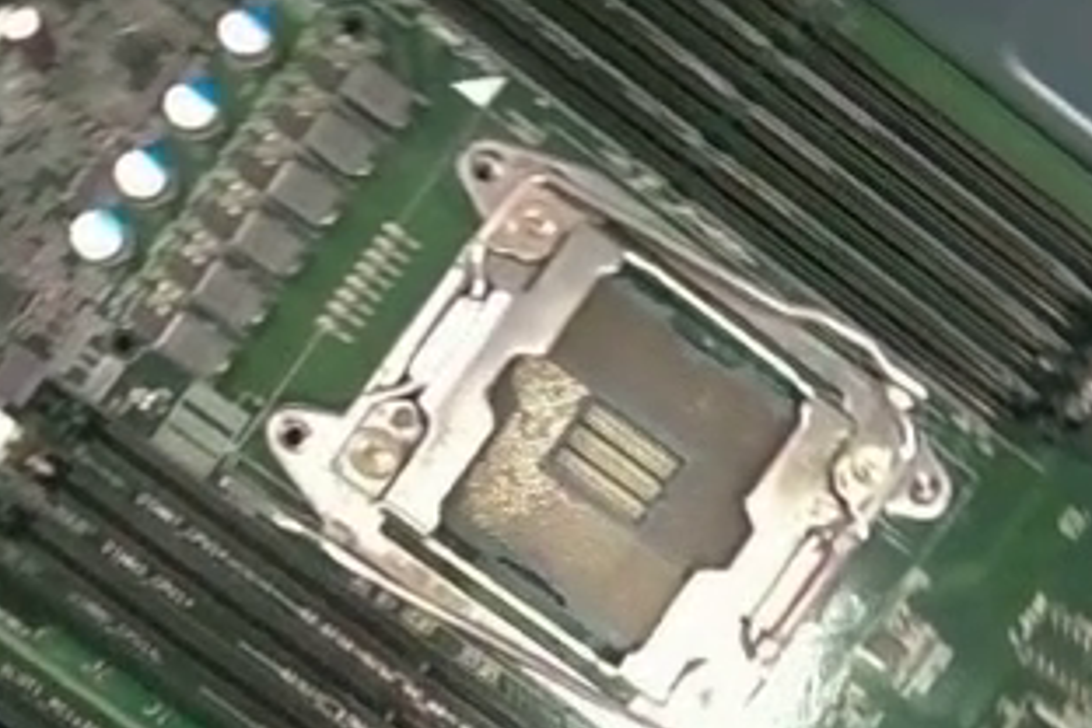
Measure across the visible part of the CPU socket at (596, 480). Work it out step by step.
Actual span ≈ 7.6 cm
Endpoints: (495, 650), (727, 263)
Apparent span = √((727 - 495)² + (650 - 263)²) = 451 px
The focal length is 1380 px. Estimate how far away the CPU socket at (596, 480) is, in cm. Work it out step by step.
Depth = focal length · actual span / apparent span = 1380 · 7.6 / 451 = 23.3 cm
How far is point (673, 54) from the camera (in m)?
0.233
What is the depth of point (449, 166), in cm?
23.5
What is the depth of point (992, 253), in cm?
23.4
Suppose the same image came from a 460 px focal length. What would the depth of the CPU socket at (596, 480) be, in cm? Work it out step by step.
Depth = focal length · actual span / apparent span = 460 · 7.6 / 451 = 7.8 cm
